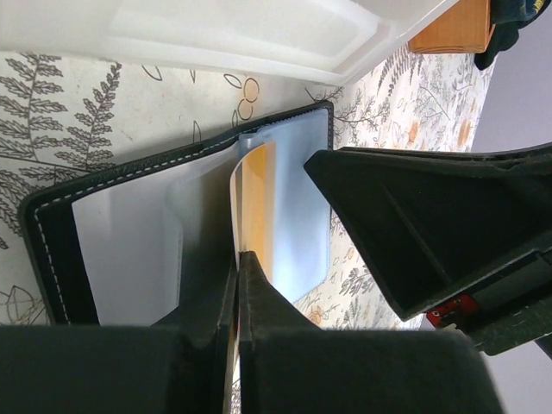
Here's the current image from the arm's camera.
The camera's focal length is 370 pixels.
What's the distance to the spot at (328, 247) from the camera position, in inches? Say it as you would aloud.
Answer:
Nine inches.
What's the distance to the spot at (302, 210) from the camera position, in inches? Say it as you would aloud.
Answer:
Seven inches.
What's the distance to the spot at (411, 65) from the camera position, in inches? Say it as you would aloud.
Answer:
Twelve inches.
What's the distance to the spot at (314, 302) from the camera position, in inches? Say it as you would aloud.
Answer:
Ten inches.
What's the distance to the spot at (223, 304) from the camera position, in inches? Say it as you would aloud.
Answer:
Three inches.
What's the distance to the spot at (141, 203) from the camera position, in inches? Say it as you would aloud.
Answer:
Four inches.
